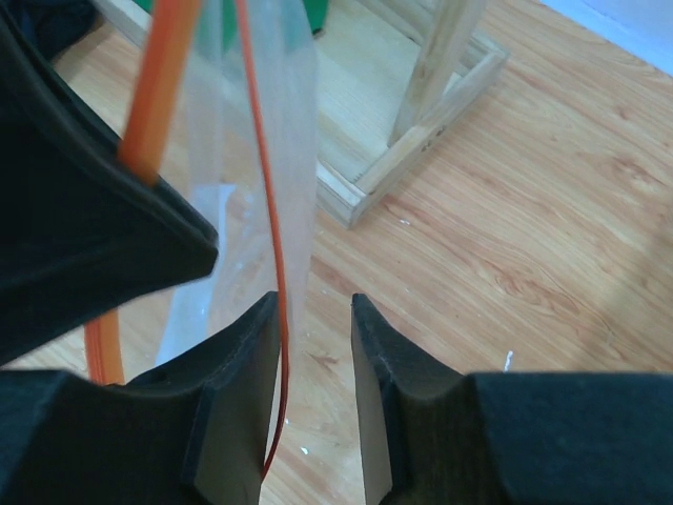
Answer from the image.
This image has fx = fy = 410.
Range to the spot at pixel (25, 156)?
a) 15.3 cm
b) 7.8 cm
b)
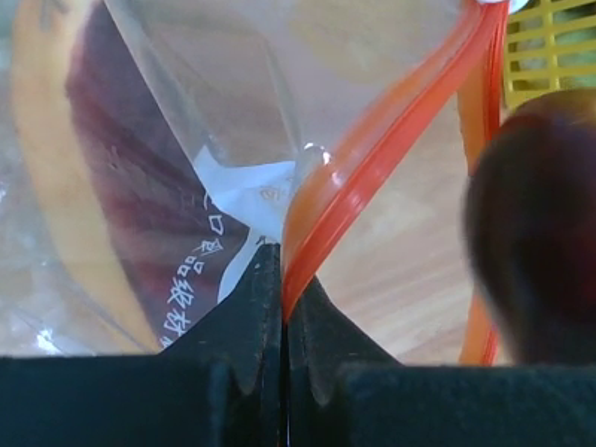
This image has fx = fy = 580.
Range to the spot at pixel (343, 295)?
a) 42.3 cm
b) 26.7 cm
a)
